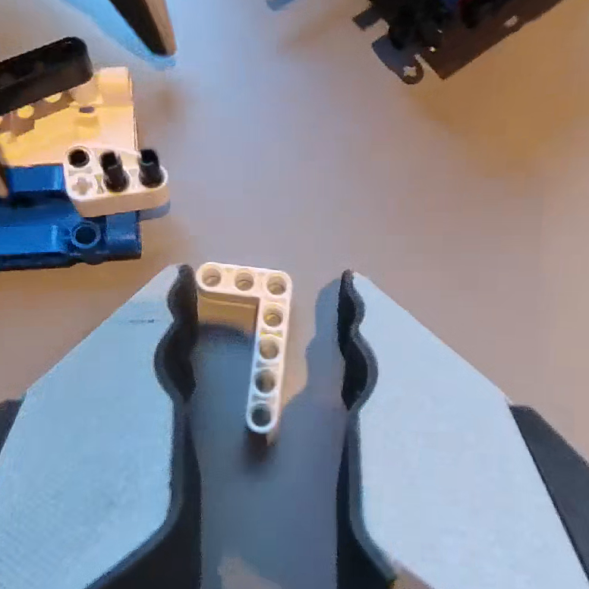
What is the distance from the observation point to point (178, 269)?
0.134 meters

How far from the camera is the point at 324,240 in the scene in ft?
0.533

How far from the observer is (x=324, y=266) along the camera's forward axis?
0.160m

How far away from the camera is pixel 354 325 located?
115mm

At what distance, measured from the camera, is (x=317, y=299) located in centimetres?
15.8

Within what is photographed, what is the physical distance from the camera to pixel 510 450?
0.086 meters

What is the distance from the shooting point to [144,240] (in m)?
0.158

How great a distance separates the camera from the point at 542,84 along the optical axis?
0.595ft

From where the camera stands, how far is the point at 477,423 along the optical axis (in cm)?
9.0
